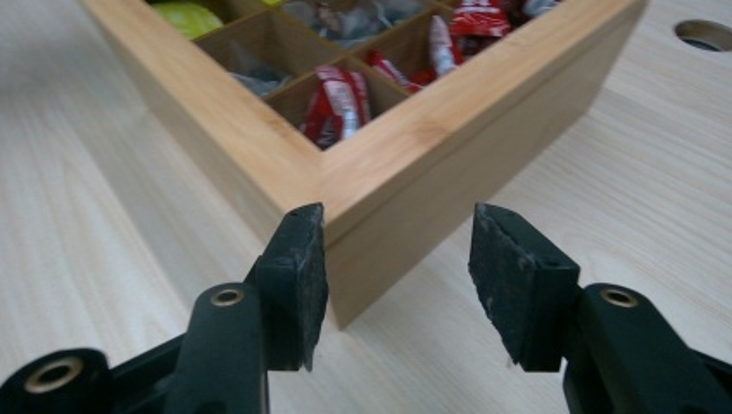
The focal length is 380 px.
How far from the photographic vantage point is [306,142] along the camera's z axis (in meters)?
0.131

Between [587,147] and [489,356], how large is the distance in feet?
0.515

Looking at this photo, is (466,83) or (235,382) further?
(466,83)

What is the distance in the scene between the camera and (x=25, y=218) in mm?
228

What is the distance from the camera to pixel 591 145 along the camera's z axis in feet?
0.798

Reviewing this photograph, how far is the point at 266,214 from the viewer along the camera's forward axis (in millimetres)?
139

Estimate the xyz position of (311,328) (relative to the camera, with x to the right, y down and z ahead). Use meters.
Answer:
(-0.011, 0.025, 0.077)

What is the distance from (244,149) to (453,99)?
79 mm

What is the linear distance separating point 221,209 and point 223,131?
100mm

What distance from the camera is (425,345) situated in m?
0.174

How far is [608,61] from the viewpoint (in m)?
0.220

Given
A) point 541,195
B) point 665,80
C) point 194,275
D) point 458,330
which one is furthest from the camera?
point 665,80

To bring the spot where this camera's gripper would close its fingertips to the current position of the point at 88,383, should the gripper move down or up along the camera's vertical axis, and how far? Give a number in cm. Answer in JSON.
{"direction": "down", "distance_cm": 1.7}

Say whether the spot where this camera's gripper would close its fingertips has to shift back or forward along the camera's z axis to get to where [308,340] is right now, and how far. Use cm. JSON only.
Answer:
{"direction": "back", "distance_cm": 3.7}

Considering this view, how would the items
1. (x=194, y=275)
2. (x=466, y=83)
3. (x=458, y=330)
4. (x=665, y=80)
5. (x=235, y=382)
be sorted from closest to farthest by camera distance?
(x=235, y=382) → (x=466, y=83) → (x=458, y=330) → (x=194, y=275) → (x=665, y=80)

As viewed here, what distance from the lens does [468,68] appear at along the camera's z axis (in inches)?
6.05

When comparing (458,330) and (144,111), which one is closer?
(458,330)

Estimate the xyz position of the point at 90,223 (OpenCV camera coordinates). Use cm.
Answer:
(-16.5, 0.9, 22.4)

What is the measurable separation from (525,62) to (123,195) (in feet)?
0.785

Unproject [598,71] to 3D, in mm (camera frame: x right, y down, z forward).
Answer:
(137, -80, 218)

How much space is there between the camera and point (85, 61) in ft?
1.068

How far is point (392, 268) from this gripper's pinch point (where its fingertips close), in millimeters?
66

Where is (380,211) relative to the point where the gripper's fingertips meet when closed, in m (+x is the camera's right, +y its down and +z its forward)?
(-0.003, -0.007, 0.019)

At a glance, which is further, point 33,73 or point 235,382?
point 33,73

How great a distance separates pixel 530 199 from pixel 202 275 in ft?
0.624

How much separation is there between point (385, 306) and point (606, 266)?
11.7 centimetres

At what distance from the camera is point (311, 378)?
16.7 centimetres
